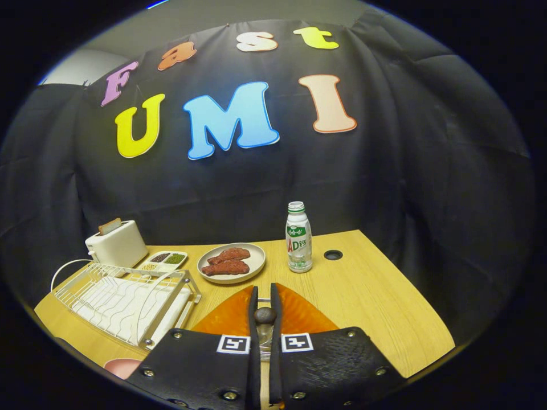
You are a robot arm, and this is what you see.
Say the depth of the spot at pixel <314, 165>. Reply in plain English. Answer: The distance from the camera to the spot at pixel <314, 165> is 608 mm.
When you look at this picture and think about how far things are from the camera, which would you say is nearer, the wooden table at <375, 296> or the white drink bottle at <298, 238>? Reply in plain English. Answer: Checking the wooden table at <375, 296> against the white drink bottle at <298, 238>, the one with less depth is the wooden table.
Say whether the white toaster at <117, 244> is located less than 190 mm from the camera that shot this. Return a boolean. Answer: false
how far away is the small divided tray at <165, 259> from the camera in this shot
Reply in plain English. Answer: The camera is separated from the small divided tray at <165, 259> by 523 mm.
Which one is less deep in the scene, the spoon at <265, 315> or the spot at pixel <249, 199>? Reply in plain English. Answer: Between the spot at pixel <249, 199> and the spoon at <265, 315>, the nearer to the camera turns out to be the spoon at <265, 315>.
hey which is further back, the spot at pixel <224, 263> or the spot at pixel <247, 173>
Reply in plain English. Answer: From the camera's viewpoint, the farther of the spot at pixel <224, 263> and the spot at pixel <247, 173> is the spot at pixel <247, 173>.
